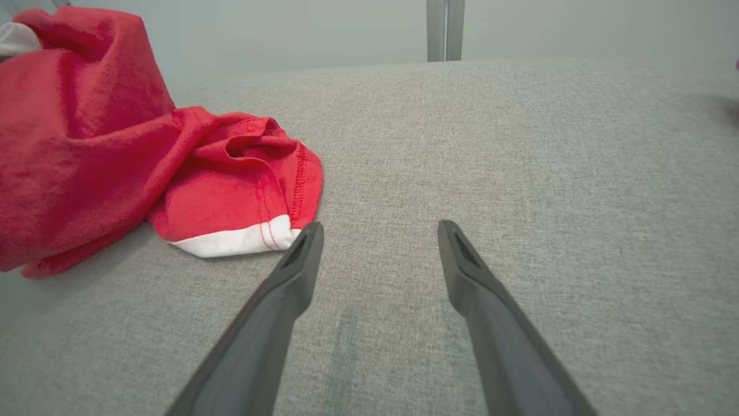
depth from camera for the spot at (180, 148)
=> about 7.4 inches
Taking depth into account, what's the distance between the spot at (227, 141) and the spot at (143, 102)?
=> about 2.5 inches
What's the distance to the spot at (143, 102) from the camera position?
=> about 7.4 inches
The spot at (165, 334) — depth?
=> about 5.8 inches
How far is the spot at (165, 334) away from the spot at (502, 210)?
=> about 7.7 inches
Looking at this photo, what's the depth of the spot at (502, 210)?
=> about 6.4 inches
